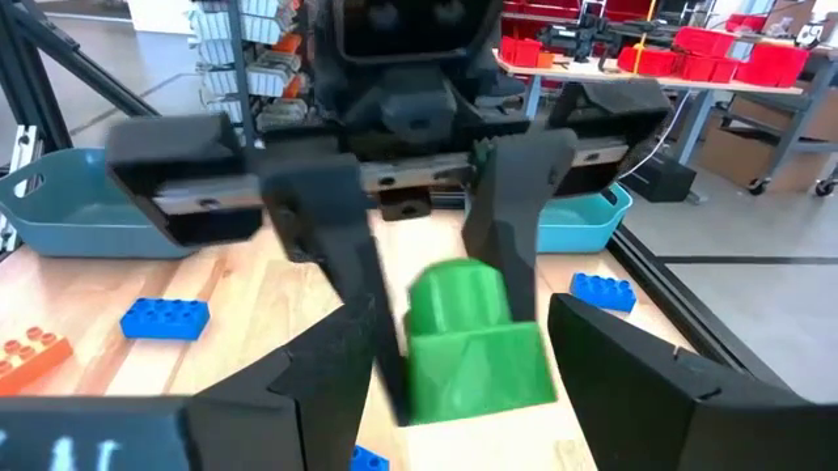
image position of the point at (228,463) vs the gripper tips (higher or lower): lower
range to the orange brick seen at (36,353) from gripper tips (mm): 380
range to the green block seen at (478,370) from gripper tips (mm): 22
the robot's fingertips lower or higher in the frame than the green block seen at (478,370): higher
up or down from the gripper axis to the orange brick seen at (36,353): down
